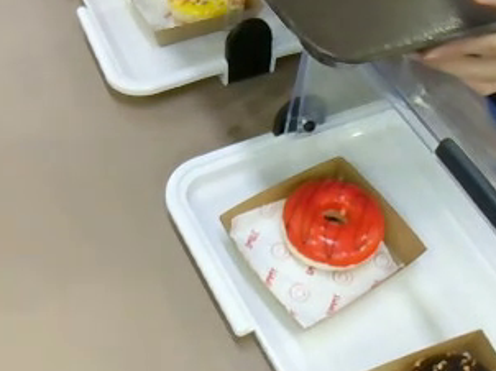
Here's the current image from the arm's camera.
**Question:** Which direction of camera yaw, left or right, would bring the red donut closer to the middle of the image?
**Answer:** right

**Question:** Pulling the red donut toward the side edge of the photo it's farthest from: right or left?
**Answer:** left

